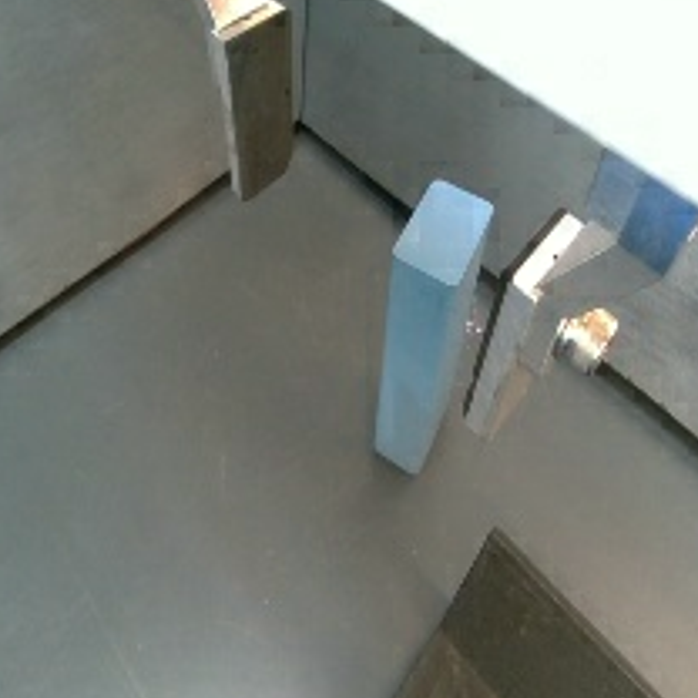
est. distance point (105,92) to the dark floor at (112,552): 0.208m.
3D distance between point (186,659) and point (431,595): 0.108m.
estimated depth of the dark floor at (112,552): 0.236m.
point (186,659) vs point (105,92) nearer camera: Point (186,659).
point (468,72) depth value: 0.335m.
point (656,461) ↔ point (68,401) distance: 0.310m.
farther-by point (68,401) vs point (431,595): 0.043m.
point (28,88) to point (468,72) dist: 0.260m.
